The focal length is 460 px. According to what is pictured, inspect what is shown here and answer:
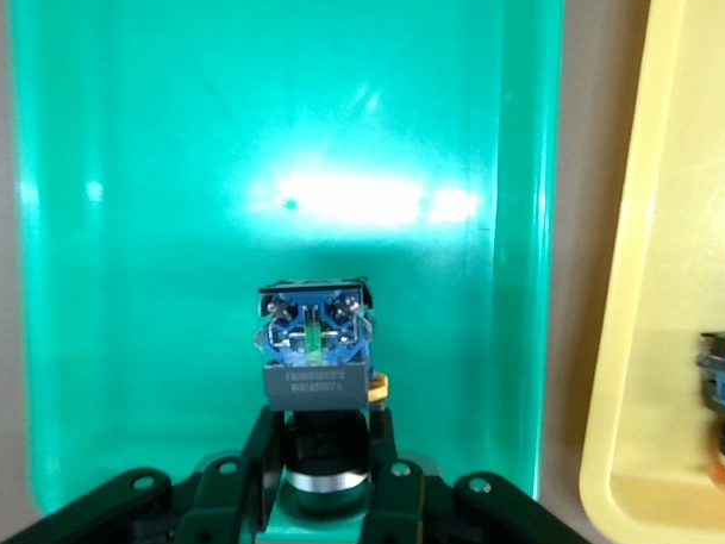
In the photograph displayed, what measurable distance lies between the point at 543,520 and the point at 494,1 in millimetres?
230

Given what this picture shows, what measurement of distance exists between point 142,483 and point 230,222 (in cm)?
15.2

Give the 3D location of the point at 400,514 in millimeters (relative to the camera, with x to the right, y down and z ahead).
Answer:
(8, 50, 95)

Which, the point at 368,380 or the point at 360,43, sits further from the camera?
the point at 360,43

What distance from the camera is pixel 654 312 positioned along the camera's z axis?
23.8cm

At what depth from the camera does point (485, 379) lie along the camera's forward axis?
0.799 feet

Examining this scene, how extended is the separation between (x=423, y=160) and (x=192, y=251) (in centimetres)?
12.9

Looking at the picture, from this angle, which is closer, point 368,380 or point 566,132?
point 368,380

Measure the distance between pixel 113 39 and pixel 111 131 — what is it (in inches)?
1.82

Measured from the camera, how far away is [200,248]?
240mm

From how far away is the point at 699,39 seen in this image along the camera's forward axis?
225mm

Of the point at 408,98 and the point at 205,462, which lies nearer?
the point at 205,462

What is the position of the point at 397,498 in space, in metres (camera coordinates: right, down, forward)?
(0.008, 0.052, 0.105)

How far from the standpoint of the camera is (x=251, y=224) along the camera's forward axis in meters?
0.239

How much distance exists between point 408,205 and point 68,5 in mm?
195

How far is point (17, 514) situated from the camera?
10.01 inches

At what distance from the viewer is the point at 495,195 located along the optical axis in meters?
0.235

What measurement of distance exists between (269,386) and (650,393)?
0.680ft

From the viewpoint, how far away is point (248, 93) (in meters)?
0.233

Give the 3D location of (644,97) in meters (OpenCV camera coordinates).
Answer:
(0.124, -0.077, 0.202)

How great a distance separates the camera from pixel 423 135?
233 mm
